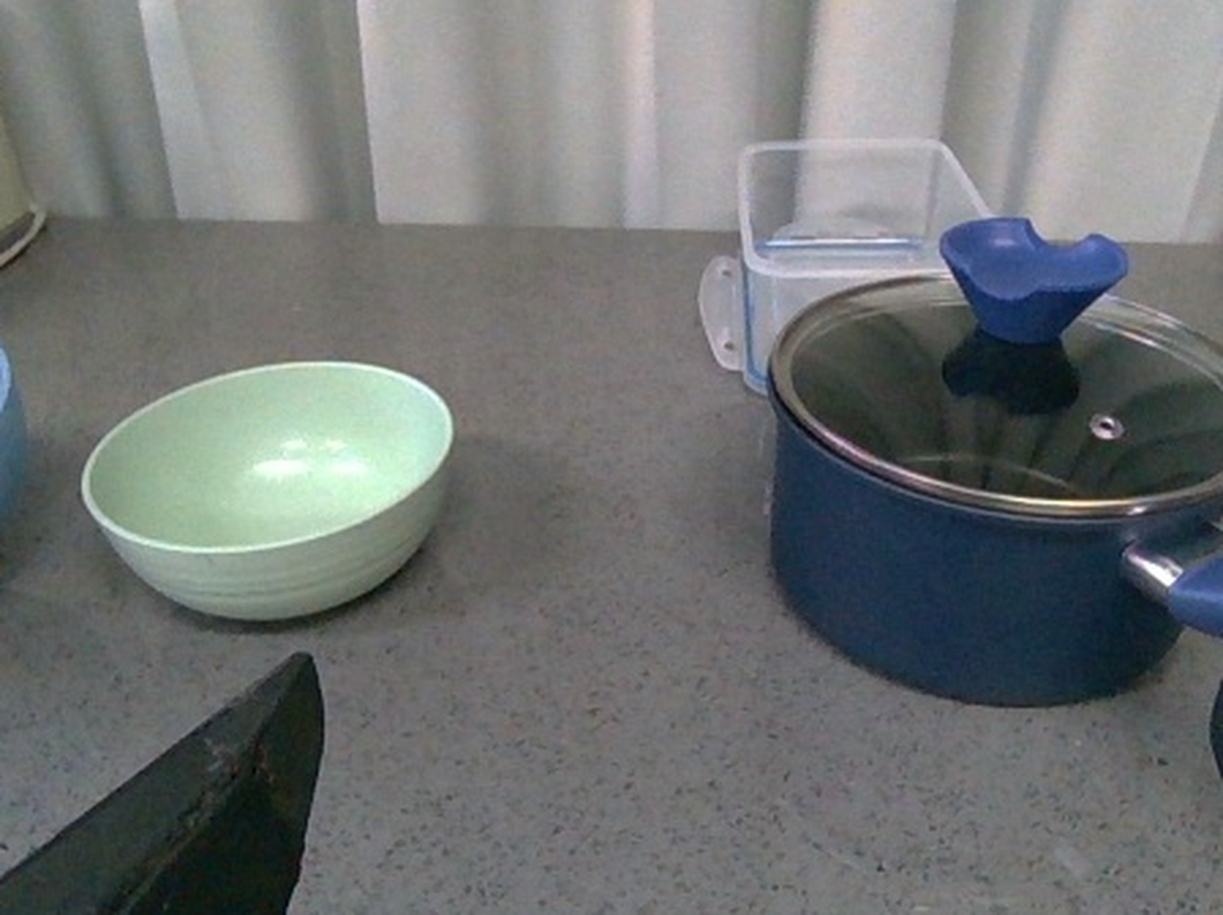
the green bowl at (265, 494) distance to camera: 18.1 in
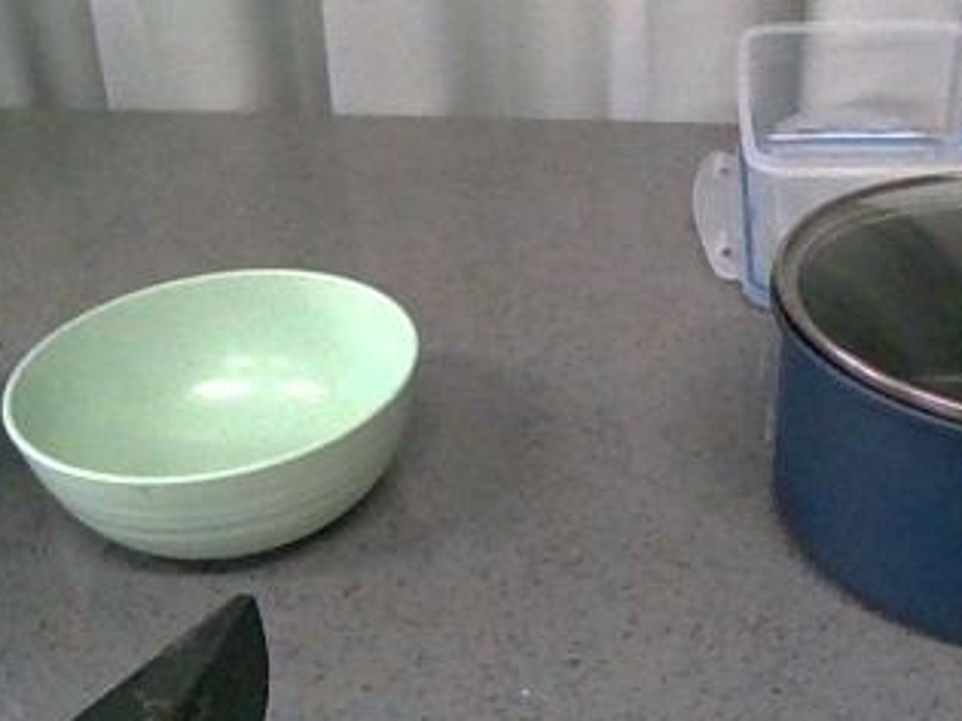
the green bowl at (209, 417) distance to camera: 18.1 in
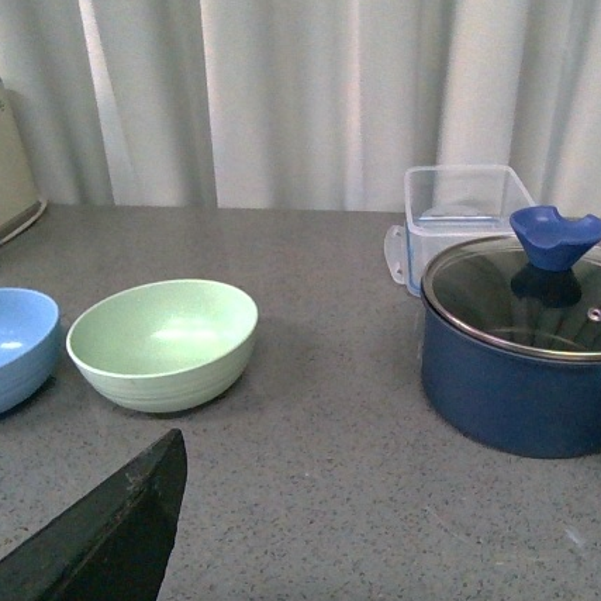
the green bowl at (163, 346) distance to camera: 18.1 in
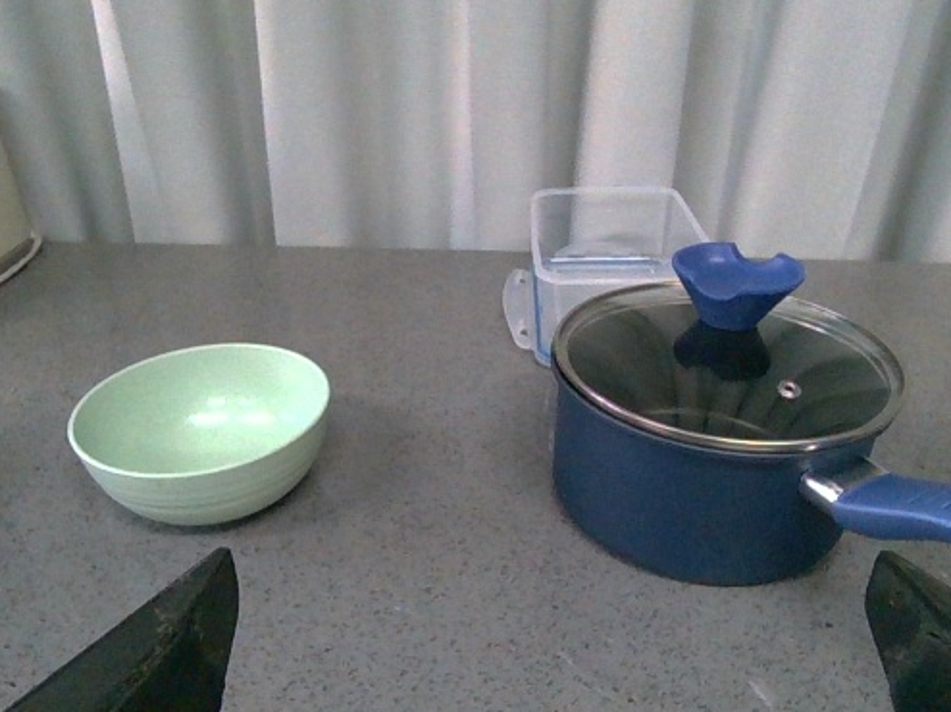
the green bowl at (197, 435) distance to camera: 18.1 in
